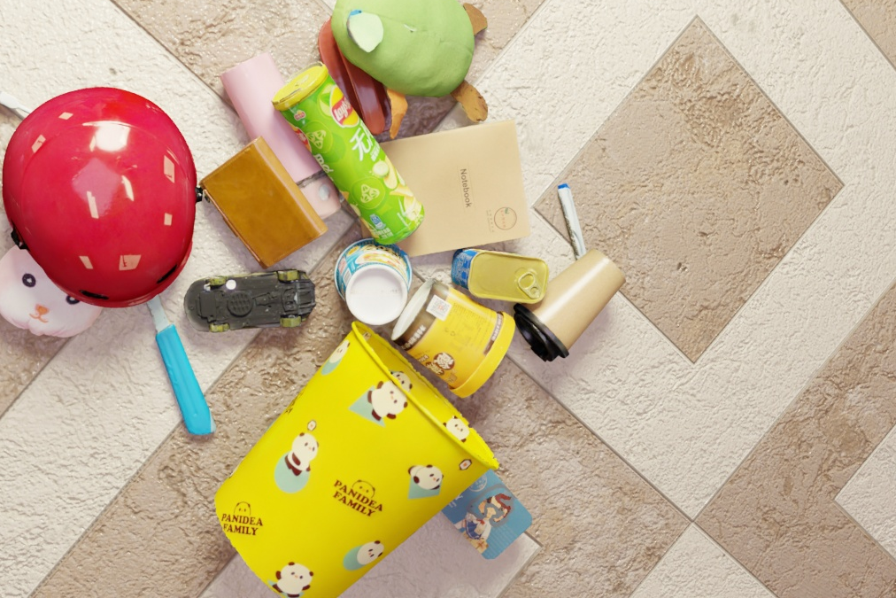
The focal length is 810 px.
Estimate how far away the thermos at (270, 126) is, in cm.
95.2
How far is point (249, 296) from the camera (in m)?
0.955
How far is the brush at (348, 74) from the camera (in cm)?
95.1
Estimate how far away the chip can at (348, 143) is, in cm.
92.6
